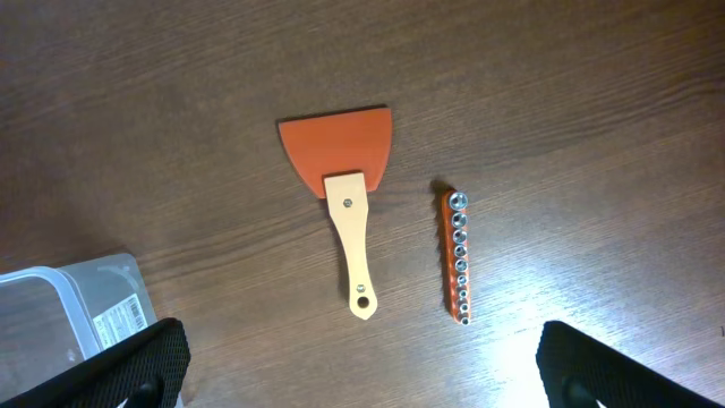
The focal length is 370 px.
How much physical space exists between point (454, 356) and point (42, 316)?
1.259ft

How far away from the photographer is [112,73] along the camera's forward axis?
1.048 ft

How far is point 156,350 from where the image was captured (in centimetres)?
8.1

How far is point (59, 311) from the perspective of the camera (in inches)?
13.15

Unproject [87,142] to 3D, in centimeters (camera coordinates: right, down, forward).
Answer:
(-24.1, -5.4, 32.3)

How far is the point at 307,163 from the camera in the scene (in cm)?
32.0

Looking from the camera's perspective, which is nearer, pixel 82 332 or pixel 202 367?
pixel 82 332

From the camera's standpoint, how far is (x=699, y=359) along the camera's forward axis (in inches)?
13.97

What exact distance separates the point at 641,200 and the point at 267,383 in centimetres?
39.1

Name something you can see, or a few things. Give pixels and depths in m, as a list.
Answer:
- orange scraper [346, 193]: 0.316 m
- socket rail [455, 255]: 0.326 m

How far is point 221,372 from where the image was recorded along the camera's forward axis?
0.343 metres

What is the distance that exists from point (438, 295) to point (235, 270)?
0.189 m

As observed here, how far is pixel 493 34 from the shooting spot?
1.068ft

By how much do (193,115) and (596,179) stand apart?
371mm

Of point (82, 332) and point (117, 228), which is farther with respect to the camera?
point (117, 228)

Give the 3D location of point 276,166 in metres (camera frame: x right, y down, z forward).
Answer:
(-0.073, -0.033, 0.329)

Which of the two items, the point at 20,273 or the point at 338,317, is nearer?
the point at 20,273

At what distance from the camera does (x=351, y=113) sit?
32.1 centimetres
